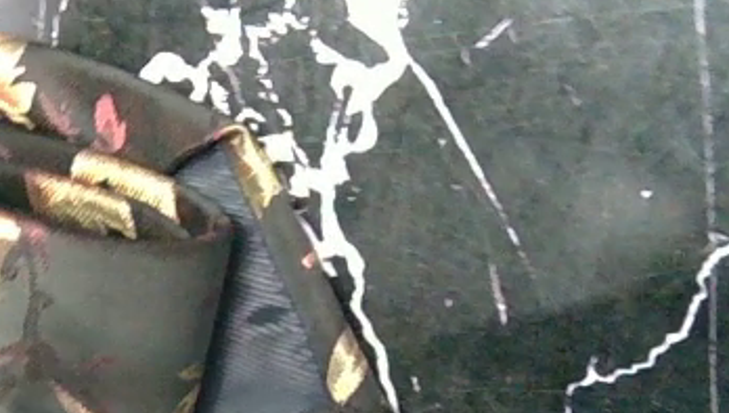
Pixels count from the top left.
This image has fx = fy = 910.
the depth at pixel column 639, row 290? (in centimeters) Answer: The depth is 13.2 centimeters.
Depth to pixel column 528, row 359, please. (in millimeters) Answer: About 144 millimeters.
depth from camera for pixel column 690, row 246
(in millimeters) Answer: The camera is 127 millimeters from pixel column 690, row 246.
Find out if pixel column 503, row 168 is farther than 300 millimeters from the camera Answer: no
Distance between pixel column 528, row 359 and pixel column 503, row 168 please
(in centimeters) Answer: ~3.0 centimeters
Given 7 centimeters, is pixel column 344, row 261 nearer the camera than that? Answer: no
